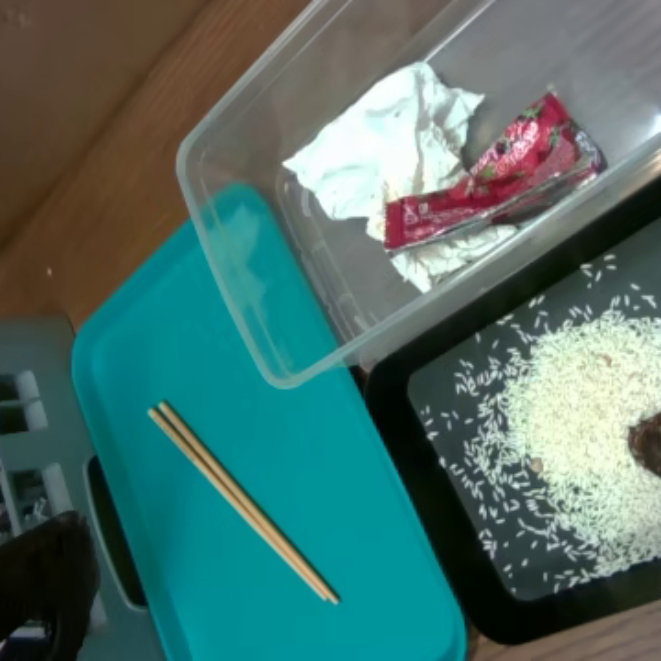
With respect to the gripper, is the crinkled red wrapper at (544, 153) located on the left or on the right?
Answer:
Right, I think.
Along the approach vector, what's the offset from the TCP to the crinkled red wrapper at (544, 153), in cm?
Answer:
About 29.1 cm.
